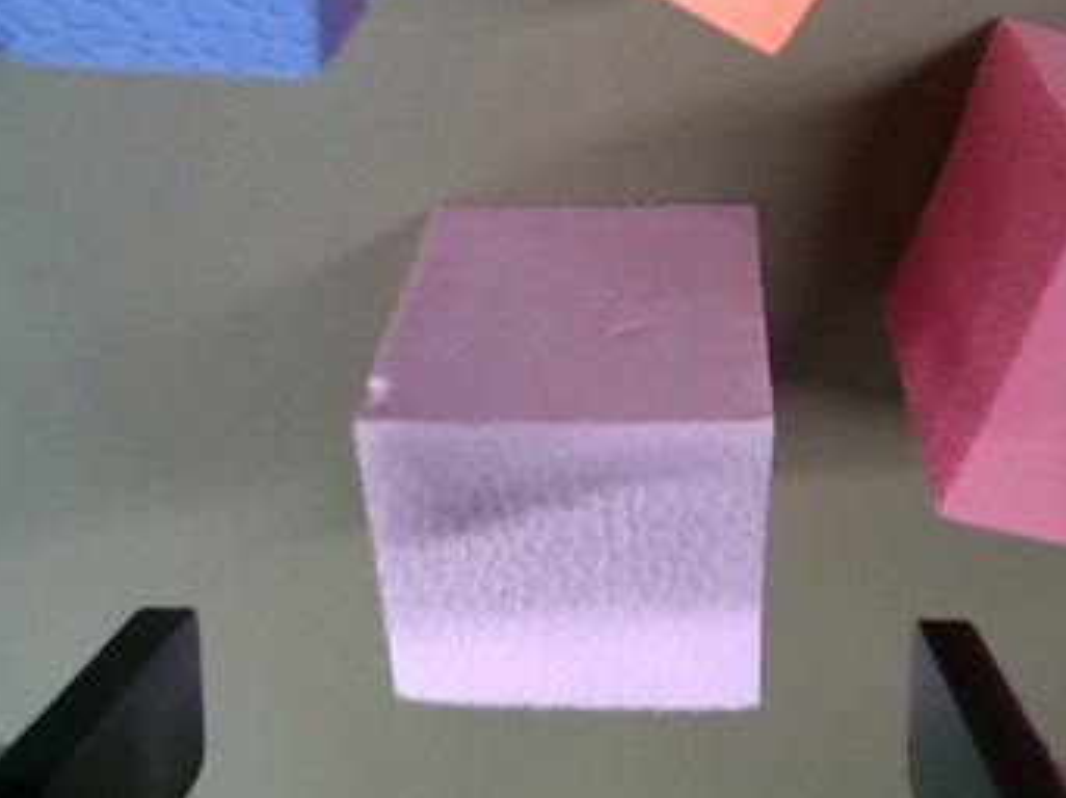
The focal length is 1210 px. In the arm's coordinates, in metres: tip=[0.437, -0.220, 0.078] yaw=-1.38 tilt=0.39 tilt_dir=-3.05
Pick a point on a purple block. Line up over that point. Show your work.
Purple block: at (565, 431)
Where the gripper would land: (570, 570)
Error right in the image ≈ 0.000 m
Error up in the image ≈ 0.026 m
Image right, in the arm's axes = (cos(yaw), sin(yaw)) = (cos(-1.38), sin(-1.38)) = (0.190, -0.982)
Image up, in the arm's axes = (-sin(yaw), cos(yaw)) = (0.982, 0.190)
Move = error right × image right + error up × image up = 0.000 × (0.190, -0.982) + 0.026 × (0.982, 0.190) = (0.026, 0.005) m
New position = tip + move = (0.437, -0.220) + (0.026, 0.005) = (0.463, -0.215) m
Distance to move = √(0.026² + 0.005²) = 0.026 m
Lined up to begin with (within 0.02 m)? 0.026 ≥ 0.02, so no
